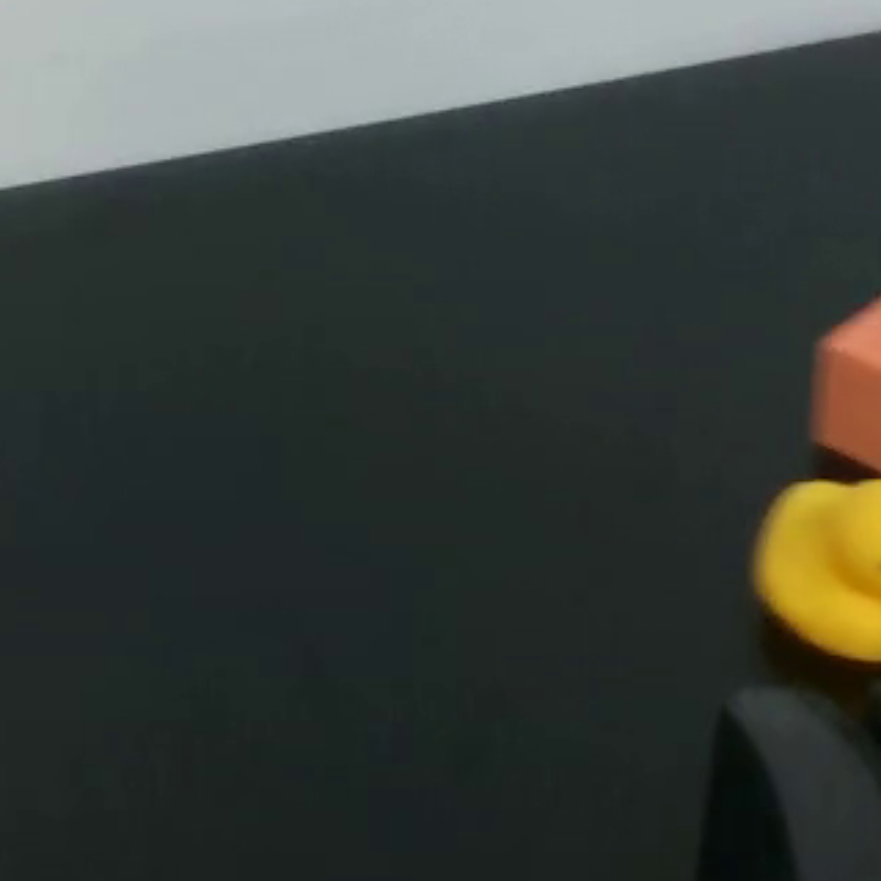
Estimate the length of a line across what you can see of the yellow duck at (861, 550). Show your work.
Actual span ≈ 4.9 cm
Endpoints: (861, 483), (861, 664)
Span in the image = 664 − 483 = 181 px
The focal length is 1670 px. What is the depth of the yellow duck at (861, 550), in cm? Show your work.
Distance = focal length × actual span ÷ span in the image = 1670 × 4.9 ÷ 181 = 45.2 cm
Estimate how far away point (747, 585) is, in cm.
49.1
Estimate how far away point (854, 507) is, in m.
0.455
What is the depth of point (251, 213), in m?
0.710
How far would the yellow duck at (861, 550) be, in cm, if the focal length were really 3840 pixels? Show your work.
Distance = focal length × actual span ÷ span in the image = 3840 × 4.9 ÷ 181 = 104.0 cm
